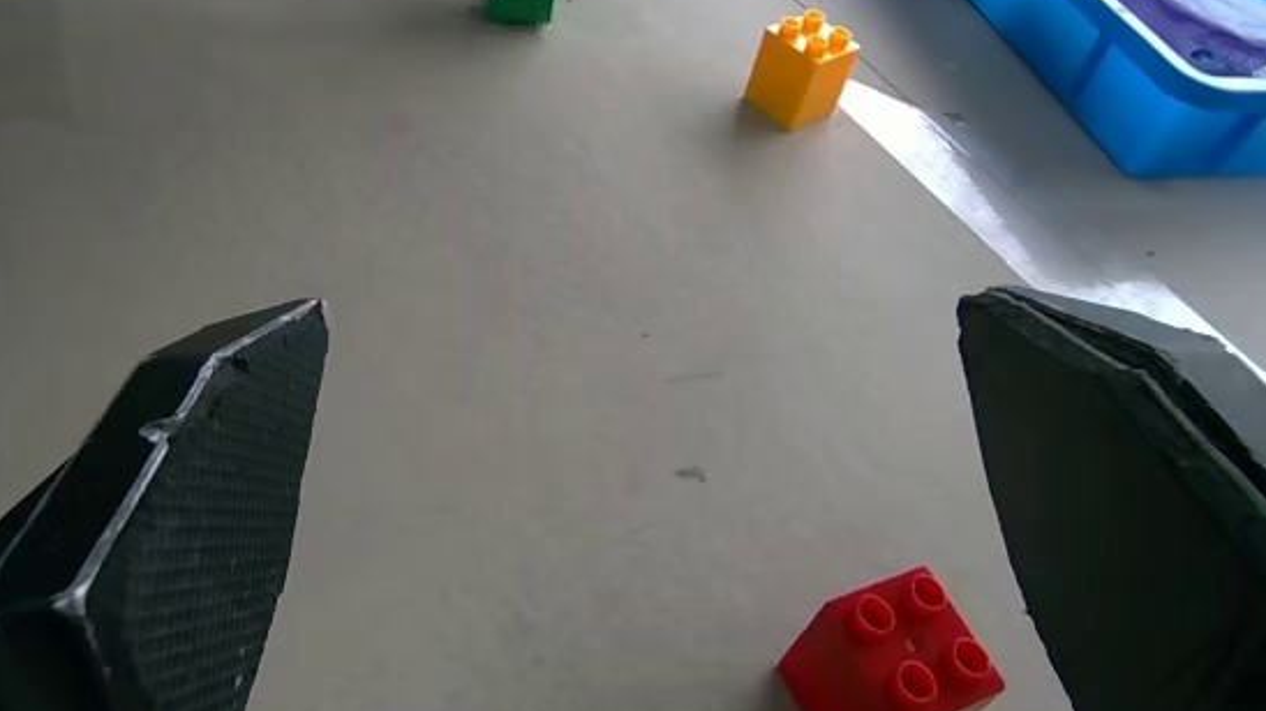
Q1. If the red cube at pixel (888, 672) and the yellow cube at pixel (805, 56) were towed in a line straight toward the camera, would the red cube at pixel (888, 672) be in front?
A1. yes

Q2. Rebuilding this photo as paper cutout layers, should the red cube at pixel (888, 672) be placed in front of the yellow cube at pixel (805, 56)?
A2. yes

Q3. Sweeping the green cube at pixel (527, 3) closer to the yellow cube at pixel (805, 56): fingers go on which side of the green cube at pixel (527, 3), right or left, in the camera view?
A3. left

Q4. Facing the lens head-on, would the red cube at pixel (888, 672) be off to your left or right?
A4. left

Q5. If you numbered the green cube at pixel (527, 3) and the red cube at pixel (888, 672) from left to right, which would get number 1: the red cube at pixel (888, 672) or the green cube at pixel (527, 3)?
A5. the green cube

